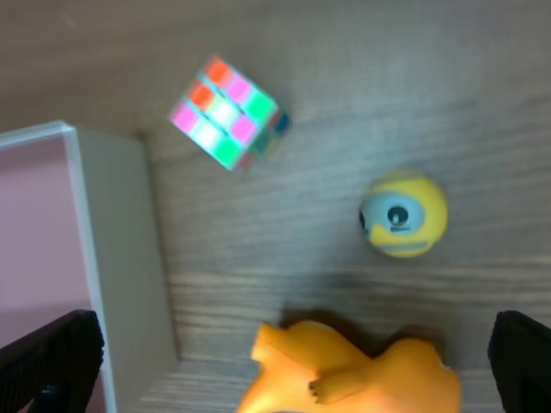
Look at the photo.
the round toy seen at (403,208) from gripper fingertips (m) = 0.177
gripper tip distance to the colourful puzzle cube seen at (226,114) (m) = 0.207
